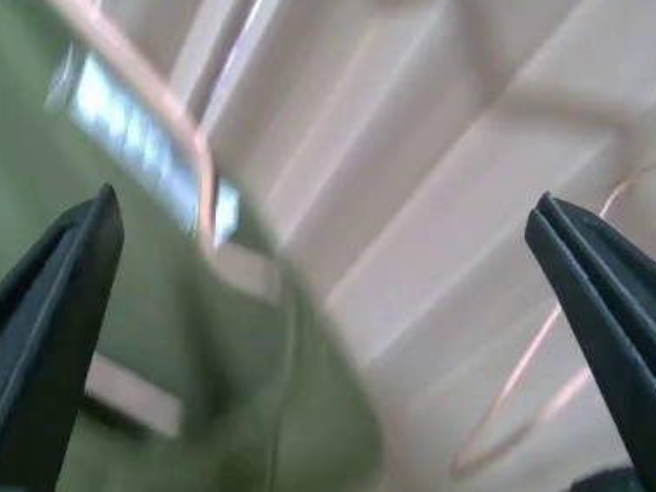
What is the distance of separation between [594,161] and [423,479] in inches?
20.36

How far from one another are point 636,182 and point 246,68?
40.0 centimetres

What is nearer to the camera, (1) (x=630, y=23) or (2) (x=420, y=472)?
(1) (x=630, y=23)

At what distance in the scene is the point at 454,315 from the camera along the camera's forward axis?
658 mm

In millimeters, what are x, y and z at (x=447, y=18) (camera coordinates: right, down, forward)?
(105, -200, 502)

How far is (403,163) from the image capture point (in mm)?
591

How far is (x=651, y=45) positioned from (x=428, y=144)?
7.80 inches

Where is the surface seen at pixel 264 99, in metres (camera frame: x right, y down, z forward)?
(-0.072, -0.164, 0.629)

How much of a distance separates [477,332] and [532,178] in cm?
19.8

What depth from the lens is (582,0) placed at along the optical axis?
449mm

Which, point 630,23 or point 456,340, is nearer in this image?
point 630,23

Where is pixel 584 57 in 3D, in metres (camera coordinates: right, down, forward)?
(0.208, -0.153, 0.472)

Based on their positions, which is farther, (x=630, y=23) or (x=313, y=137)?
(x=313, y=137)

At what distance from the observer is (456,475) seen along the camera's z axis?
0.779 m

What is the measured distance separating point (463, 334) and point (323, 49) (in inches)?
13.89

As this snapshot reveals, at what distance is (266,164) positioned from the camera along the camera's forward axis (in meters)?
0.674

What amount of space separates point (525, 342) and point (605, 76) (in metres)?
0.292

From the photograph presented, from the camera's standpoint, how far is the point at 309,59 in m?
0.583

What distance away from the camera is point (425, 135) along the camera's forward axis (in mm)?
565

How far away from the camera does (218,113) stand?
667 mm

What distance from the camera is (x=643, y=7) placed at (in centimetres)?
43.7
